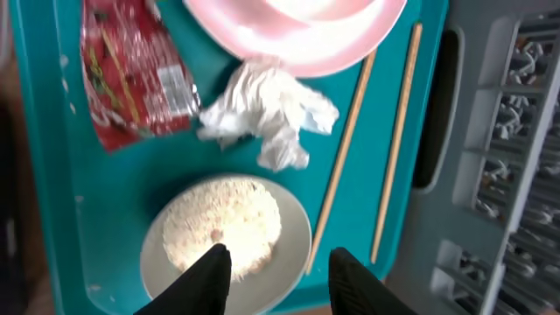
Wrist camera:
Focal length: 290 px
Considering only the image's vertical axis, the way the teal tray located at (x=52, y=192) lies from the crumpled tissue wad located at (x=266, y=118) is down.
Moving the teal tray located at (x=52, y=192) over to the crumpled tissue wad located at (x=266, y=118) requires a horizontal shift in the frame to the right.
